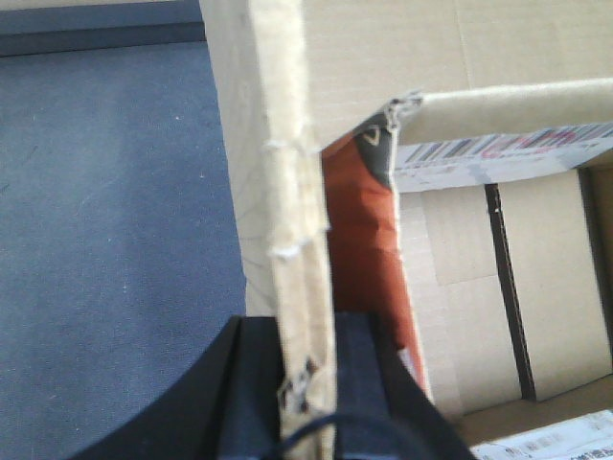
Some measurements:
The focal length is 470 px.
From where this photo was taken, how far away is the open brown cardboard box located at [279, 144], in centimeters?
7.9 centimeters

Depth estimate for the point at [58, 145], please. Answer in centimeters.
63.6 centimeters

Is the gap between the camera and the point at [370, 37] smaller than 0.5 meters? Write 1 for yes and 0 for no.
1

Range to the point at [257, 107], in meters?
0.084 meters

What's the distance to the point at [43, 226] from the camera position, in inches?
22.1 inches

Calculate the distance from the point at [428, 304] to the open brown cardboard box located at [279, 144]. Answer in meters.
0.222 meters

